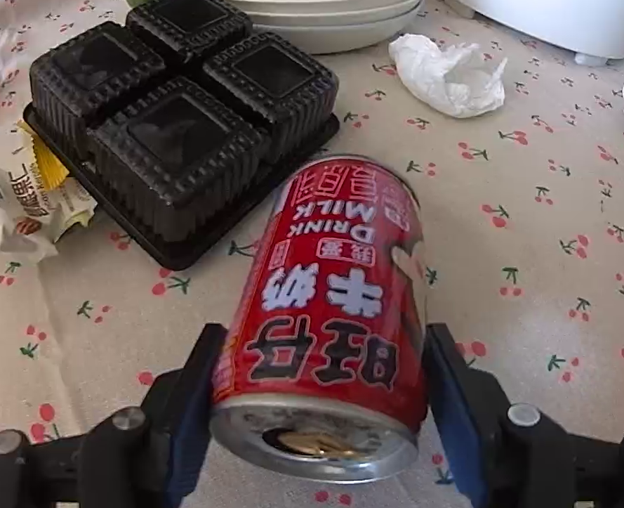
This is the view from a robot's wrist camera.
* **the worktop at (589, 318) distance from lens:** 5.7 inches
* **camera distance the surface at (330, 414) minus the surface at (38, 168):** -3.1 inches
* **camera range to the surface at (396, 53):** 8.8 inches
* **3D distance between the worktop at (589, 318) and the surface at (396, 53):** 6.8 inches
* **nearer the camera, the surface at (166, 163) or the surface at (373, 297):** the surface at (373, 297)
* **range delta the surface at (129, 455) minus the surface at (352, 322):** -0.9 inches
